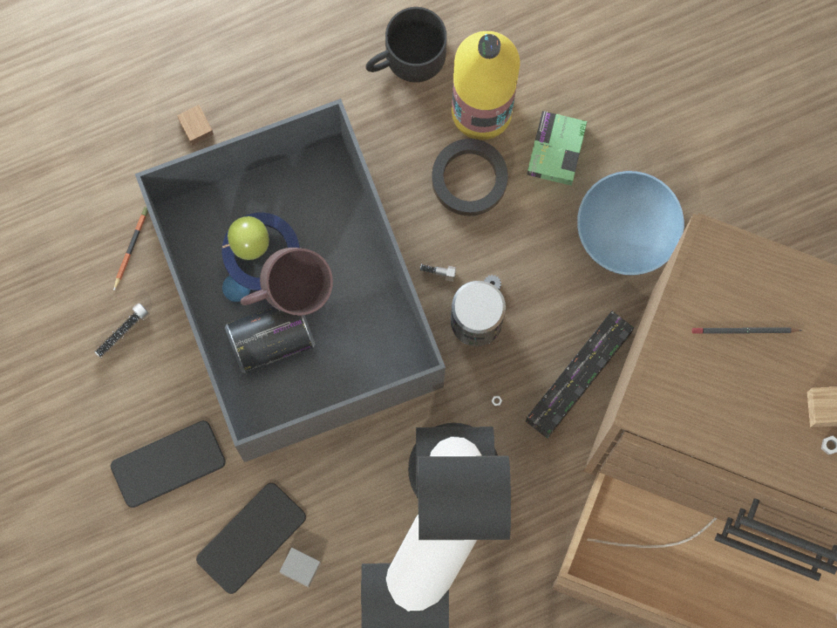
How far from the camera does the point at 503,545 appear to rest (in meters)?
3.130

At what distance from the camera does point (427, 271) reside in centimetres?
319.3

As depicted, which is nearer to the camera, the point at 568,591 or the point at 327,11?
the point at 568,591

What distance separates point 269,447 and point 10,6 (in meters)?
0.763

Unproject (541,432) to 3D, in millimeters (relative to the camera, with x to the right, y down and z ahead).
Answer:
(173, 166, 3142)

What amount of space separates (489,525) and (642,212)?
0.800 meters

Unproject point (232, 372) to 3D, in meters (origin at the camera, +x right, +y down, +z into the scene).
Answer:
(-0.263, 0.082, 3.172)

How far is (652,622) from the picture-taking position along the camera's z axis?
9.852ft

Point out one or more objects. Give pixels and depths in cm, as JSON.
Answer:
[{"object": "mug", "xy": [413, 45], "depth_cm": 326.4}, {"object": "bottle", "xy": [485, 85], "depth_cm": 300.0}]

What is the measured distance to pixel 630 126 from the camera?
3.246 metres

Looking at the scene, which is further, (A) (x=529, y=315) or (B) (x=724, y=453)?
(A) (x=529, y=315)

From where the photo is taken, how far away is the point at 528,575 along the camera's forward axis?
3122mm

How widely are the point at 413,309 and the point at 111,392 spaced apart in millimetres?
449

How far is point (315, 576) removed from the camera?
10.239 ft

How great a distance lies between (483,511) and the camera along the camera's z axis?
8.369ft

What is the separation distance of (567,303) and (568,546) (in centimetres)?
34.5

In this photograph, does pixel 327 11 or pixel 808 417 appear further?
pixel 327 11

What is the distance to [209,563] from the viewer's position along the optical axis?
122.66 inches
